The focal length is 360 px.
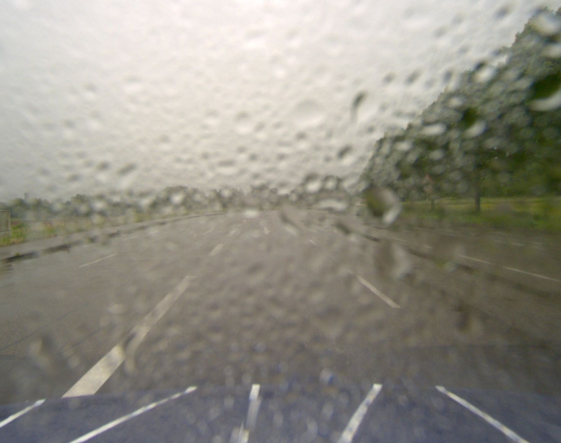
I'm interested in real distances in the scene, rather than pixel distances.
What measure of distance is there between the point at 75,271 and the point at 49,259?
353 cm

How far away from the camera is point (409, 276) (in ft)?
26.2

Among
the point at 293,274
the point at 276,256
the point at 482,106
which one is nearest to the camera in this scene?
the point at 293,274

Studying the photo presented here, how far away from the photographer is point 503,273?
26.6 ft

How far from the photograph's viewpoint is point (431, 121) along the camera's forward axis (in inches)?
1222

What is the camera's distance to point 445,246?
12.3 metres

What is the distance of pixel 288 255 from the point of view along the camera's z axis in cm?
1118

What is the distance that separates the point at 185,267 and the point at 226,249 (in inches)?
135

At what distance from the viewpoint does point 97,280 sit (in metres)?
8.19

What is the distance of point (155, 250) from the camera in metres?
13.2

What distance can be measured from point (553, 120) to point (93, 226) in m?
26.3

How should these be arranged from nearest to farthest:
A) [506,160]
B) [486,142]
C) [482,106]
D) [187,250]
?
1. [187,250]
2. [482,106]
3. [486,142]
4. [506,160]

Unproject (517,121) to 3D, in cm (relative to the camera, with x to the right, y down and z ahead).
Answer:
(1227, -524, 1950)

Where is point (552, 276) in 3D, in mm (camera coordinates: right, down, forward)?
(5494, 1114, 7788)

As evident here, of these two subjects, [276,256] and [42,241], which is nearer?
[276,256]

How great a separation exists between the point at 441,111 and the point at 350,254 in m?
23.8

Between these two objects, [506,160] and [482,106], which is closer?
[482,106]

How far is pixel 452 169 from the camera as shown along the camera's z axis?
1440 inches

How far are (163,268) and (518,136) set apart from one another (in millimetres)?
21740

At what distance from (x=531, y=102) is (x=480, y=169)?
1282 centimetres

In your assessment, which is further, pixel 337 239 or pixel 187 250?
pixel 337 239

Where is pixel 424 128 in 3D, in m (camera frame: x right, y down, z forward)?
(12.61, -8.21, 32.43)

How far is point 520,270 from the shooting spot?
8.64 m
